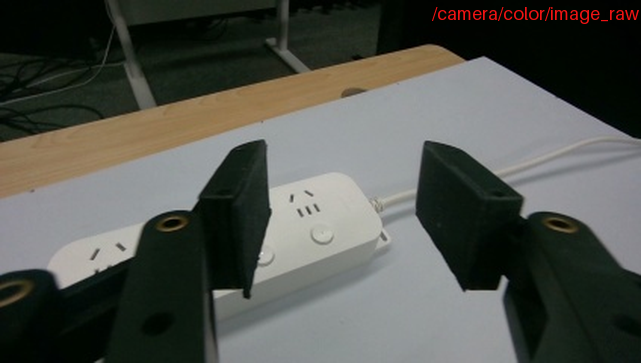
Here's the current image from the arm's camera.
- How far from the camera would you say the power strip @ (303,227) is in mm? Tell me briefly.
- The camera is 222 millimetres from the power strip @ (303,227).
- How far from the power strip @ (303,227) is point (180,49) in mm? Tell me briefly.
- Approximately 1907 millimetres.
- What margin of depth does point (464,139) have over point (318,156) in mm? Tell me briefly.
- Around 52 millimetres, I think.
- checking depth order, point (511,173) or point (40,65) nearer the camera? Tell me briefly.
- Going with point (511,173).
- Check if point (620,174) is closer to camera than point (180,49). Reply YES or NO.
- YES
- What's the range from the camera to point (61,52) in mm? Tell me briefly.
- The camera is 1462 millimetres from point (61,52).
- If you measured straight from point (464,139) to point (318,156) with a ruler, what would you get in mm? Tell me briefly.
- ~178 millimetres
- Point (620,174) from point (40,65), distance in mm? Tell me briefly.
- Best guess: 2107 millimetres.
